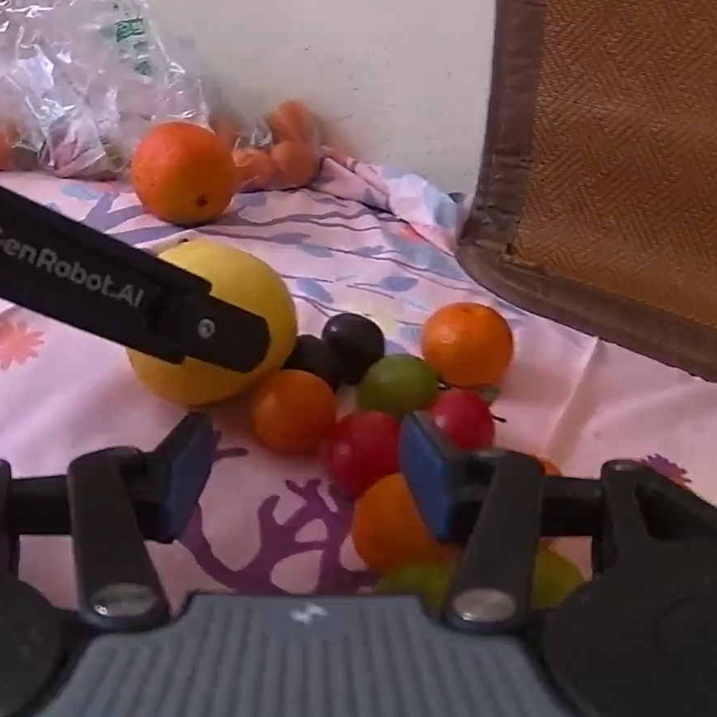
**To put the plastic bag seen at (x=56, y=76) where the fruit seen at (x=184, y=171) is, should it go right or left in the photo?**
right

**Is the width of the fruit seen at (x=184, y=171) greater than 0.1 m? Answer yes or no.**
no

